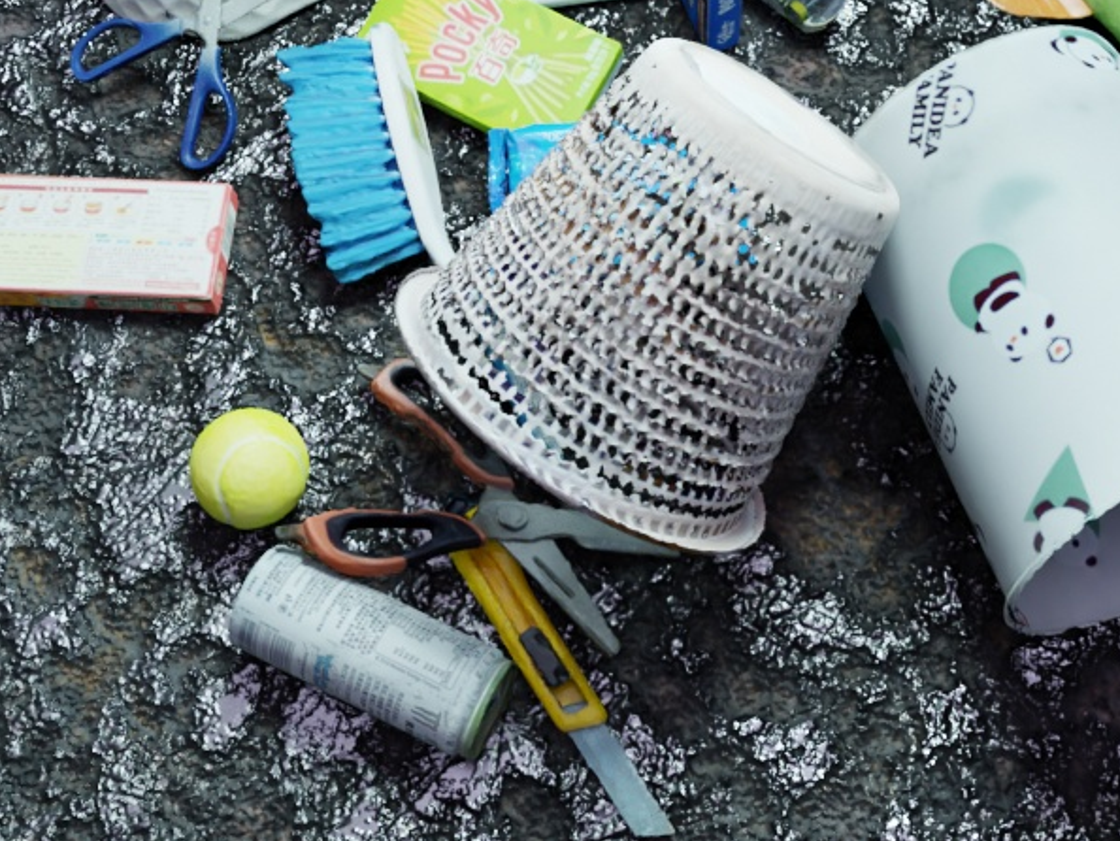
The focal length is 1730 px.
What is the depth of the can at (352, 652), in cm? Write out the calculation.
Opposite edges: (242, 586), (501, 714)
True span parallel to the image plane: about 15.2 cm
Apparent span = sqrt((501 - 242)^2 + (714 - 586)^2) = 289 px
Distance from the camera = focal length * true span / apparent span = 1730 * 15.2 / 289 = 91.0 cm
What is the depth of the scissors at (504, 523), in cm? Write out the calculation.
Opposite edges: (389, 360), (667, 557)
True span parallel to the image plane: about 18.7 cm
Apparent span = sqrt((667 - 389)^2 + (557 - 360)^2) = 341 px
Distance from the camera = focal length * true span / apparent span = 1730 * 18.7 / 341 = 94.9 cm
